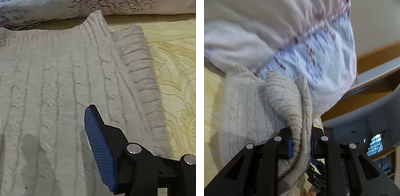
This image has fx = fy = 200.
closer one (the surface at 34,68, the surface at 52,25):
the surface at 34,68
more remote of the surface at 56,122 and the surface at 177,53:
the surface at 177,53
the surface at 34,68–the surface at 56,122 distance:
6.5 cm
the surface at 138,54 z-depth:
18.7 cm
